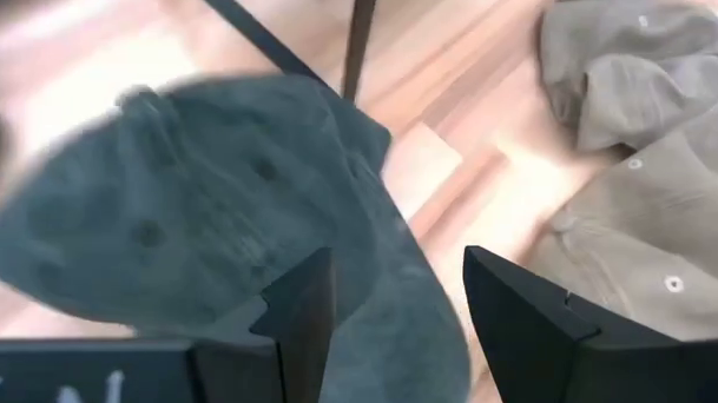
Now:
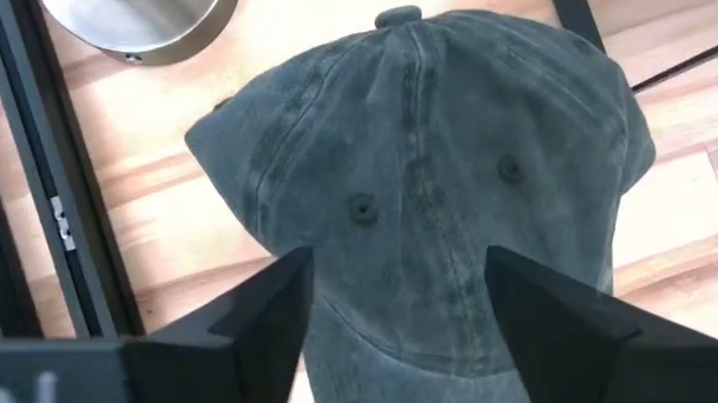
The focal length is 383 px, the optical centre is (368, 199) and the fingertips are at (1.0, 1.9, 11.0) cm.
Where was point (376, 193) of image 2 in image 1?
[157, 217]
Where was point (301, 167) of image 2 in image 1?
[81, 221]
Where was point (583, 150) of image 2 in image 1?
[303, 128]
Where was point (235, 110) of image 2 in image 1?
[13, 205]
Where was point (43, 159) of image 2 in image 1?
out of view
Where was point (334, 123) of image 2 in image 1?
[98, 176]
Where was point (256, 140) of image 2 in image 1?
[36, 216]
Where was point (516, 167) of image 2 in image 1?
[266, 164]
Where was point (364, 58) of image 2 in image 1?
[105, 125]
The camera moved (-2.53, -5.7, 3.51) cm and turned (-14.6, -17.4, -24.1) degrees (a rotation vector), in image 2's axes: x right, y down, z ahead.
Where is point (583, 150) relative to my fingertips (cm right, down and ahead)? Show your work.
Same point in image 1: (303, 128)
Lens distortion: small
With the camera's turn undone = (303, 128) rotated by (14.6, 17.4, 24.1) degrees = (477, 23)
Shift in y = 23 - 150 = -127 px
Pixels from centre = 23 - 199 = -176 px
Depth = (focal length × move down - pixels from centre × move ahead) / shift = (383 × (-5.7) - (-176) × 3.51) / (-127) = (-2183.1 - (-617.76)) / (-127) = -1565.34 / (-127) = 12.3 cm
Right of the camera = (x - centre x) × depth / focal length = (583 - 368) × 12.3 / 383 = 6.9 cm
Down from the camera = (y - centre y) × depth / focal length = (150 - 199) × 12.3 / 383 = -1.6 cm
Offset = (right, down, depth) - fingertips = (6.9, -1.6, 12.3) - (1.0, 1.9, 11.0) = (5.9, -3.5, 1.3) cm
Between the fingers? no
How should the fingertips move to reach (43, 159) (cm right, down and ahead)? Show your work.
Same point in image 1: out of view, so can't triangulate
Estimated depth ≈ 18.7 cm
Right of the camera ≈ -16.1 cm
Down from the camera ≈ -2.0 cm
Offset = (right, down, depth) - fingertips = (-16.1, -2.0, 18.7) - (1.0, 1.9, 11.0) = (-17.1, -3.9, 7.7) cm
Between the fingers? no
